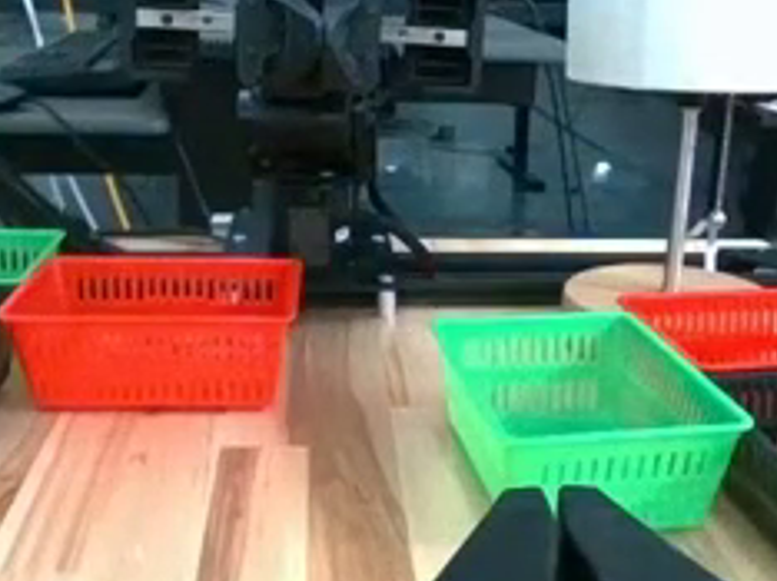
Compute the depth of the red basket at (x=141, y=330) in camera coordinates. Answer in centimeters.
about 55.6 centimeters

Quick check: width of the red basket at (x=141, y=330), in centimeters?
about 14.1 centimeters

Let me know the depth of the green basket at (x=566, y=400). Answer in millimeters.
about 554 millimeters

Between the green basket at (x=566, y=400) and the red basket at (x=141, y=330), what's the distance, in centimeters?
about 22.3 centimeters

